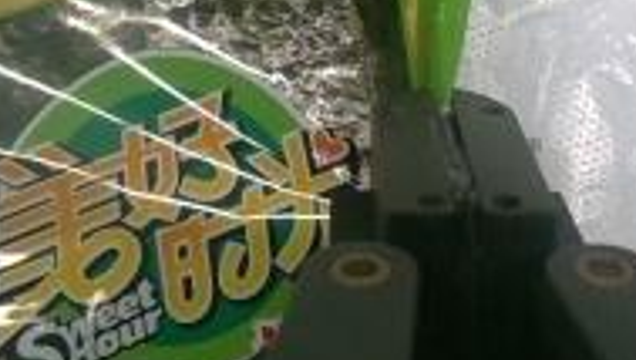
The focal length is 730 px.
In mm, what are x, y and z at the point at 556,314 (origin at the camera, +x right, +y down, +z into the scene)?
(23, 13, 69)

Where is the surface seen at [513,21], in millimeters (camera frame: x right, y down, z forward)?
(35, -28, 125)

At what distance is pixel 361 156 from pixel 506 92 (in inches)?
1.48

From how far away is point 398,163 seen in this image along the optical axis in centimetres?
8.7

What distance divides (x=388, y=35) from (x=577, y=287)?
48 mm

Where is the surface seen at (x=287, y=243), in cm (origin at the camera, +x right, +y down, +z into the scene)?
(-0.4, 0.8, 9.7)

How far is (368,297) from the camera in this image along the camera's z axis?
2.72 inches

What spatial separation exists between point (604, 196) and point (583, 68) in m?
0.022

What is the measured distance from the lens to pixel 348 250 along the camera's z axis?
0.077 meters

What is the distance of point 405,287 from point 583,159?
0.208 feet

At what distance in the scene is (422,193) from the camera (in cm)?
8.1

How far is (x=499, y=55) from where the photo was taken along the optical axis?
125 millimetres

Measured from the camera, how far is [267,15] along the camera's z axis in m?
0.101

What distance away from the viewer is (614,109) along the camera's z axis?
0.120 metres

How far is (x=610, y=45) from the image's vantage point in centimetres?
12.2

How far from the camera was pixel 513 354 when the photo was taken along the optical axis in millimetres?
81
